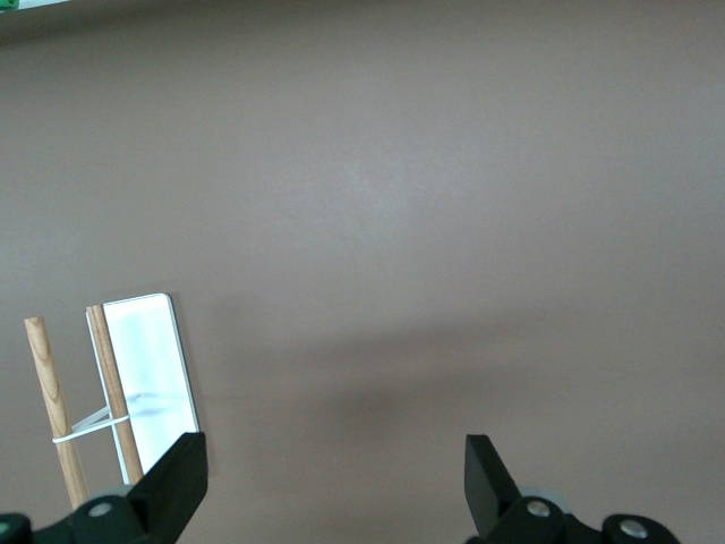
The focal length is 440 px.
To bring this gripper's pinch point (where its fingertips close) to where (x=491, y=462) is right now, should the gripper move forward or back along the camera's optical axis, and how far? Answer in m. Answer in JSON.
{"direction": "back", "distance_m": 0.037}

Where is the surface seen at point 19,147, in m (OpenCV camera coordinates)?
(-0.423, -0.157, 0.531)

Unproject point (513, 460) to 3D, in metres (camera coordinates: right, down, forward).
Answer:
(0.177, 0.220, 0.523)

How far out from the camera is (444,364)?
1.704 ft

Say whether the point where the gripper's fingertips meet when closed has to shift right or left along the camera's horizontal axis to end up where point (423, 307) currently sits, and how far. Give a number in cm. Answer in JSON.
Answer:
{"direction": "right", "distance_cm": 7.7}

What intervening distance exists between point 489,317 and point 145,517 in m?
0.449

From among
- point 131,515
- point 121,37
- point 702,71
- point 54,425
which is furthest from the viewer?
point 121,37

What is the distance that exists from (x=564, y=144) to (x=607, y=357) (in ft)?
0.821

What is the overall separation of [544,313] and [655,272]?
0.434 ft

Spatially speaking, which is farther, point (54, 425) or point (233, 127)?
point (233, 127)

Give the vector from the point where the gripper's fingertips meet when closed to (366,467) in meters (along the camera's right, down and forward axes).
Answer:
(0.011, 0.170, 0.370)

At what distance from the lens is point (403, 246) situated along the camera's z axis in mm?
512

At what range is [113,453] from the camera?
0.554m

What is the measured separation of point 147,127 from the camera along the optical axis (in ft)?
1.705

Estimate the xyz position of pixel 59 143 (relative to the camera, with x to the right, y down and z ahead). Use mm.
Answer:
(-372, -162, 528)

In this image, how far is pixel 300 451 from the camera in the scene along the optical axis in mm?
538

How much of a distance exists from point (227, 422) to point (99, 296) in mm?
222

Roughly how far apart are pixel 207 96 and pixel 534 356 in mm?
489

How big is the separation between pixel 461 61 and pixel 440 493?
1.666 ft

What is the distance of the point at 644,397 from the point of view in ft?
1.665

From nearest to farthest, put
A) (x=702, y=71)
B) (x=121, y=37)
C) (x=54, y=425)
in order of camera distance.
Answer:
(x=54, y=425)
(x=702, y=71)
(x=121, y=37)

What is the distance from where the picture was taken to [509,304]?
510mm

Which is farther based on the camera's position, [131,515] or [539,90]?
[539,90]

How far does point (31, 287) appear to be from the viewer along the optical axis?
544mm

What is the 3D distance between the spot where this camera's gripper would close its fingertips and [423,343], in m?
0.364

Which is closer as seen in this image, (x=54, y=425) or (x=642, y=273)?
(x=54, y=425)

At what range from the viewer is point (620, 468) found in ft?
1.691
